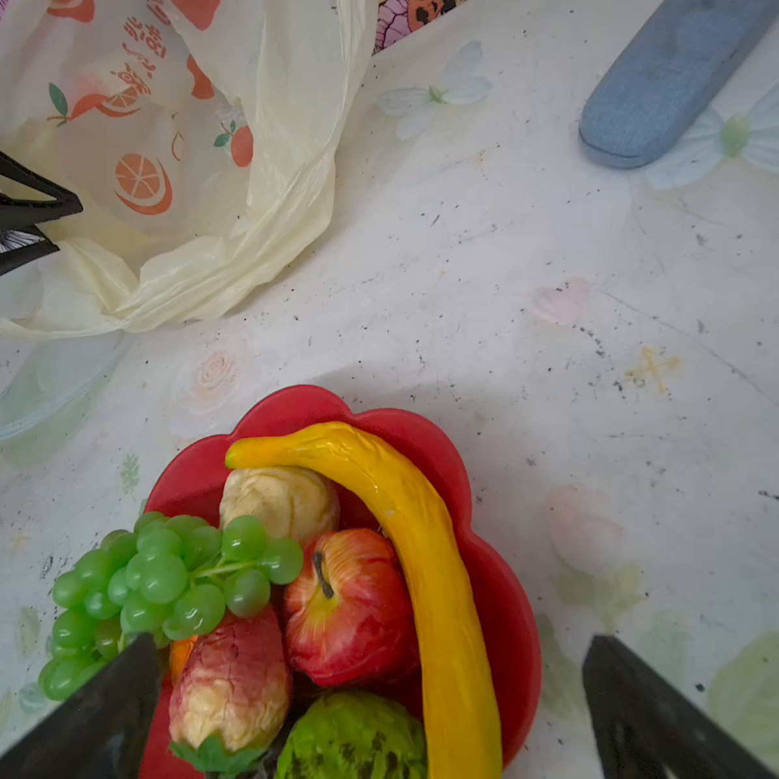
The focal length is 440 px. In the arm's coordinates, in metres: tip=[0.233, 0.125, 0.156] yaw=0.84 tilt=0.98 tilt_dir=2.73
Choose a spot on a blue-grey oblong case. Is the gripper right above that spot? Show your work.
Blue-grey oblong case: at (665, 73)
Going straight down, the gripper lands at: (460, 648)
Gap right in the image ≈ 0.142 m
Gap up in the image ≈ 0.286 m
Image right, in the arm's axes = (cos(yaw), sin(yaw)) = (cos(0.84), sin(0.84)) = (0.667, 0.745)
Image up, in the arm's axes = (-sin(yaw), cos(yaw)) = (-0.745, 0.667)
Move = gap right * image right + gap up * image up = 0.142 * (0.667, 0.745) + 0.286 * (-0.745, 0.667) = (-0.118, 0.297) m
Goal = tip + move = (0.233, 0.125) + (-0.118, 0.297) = (0.115, 0.422) m
Distance to move = sqrt((-0.118)^2 + 0.297^2) = 0.320 m
Lined up (within 0.02 m)? 0.320 >= 0.02, so no
